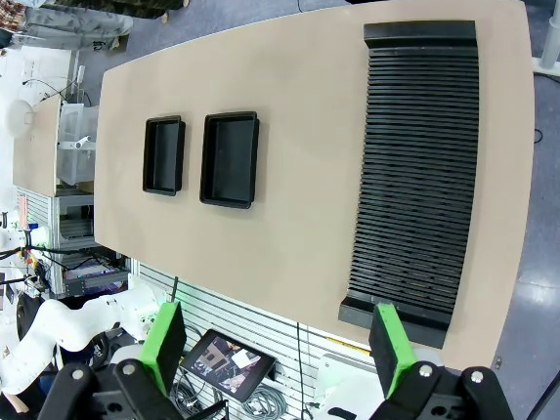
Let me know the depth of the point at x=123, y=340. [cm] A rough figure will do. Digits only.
256
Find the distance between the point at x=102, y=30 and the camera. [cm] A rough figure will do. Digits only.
232
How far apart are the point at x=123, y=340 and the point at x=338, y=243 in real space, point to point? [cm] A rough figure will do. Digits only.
262
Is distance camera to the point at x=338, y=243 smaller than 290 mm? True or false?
false
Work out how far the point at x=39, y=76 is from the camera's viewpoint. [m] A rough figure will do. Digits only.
2.82
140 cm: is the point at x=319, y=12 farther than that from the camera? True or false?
false
